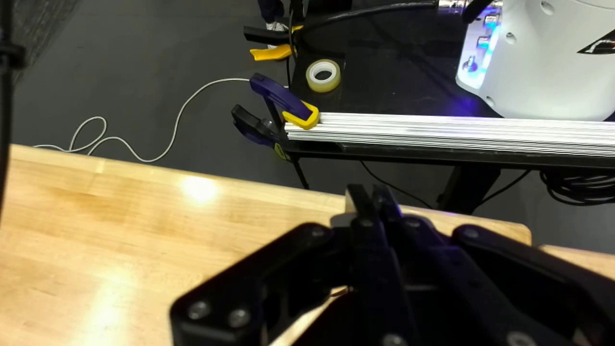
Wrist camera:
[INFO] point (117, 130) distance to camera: 1.682 m
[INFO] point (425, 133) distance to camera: 0.370 m
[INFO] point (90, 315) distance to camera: 0.328 m
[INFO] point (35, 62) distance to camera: 2.041 m
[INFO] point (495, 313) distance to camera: 0.076 m
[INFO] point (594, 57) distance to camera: 0.294 m
